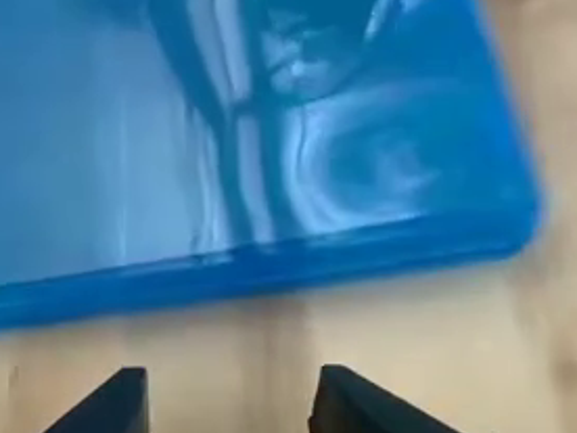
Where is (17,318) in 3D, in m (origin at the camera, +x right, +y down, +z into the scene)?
(-0.063, 0.024, 0.147)

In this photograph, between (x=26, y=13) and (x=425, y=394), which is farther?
(x=26, y=13)

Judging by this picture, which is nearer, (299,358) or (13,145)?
(299,358)

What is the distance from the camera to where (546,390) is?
124 mm

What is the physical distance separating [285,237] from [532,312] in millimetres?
49

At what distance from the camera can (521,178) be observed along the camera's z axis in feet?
0.462

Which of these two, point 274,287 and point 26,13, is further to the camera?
point 26,13

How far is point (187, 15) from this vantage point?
185mm

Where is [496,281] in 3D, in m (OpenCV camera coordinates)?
(0.038, 0.013, 0.135)

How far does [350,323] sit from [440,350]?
0.66 inches

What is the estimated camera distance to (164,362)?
0.442 ft

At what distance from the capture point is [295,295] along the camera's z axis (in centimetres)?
14.3

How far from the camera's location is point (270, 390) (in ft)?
0.419

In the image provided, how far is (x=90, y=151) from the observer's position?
6.63 inches

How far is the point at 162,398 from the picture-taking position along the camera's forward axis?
12.9cm

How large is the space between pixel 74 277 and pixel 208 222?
0.033 m

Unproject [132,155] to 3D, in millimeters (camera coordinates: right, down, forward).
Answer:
(-39, -15, 166)

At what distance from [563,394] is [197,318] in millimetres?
69

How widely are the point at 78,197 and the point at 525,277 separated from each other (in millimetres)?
100

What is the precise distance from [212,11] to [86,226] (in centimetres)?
6.9

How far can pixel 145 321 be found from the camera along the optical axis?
14.4 centimetres
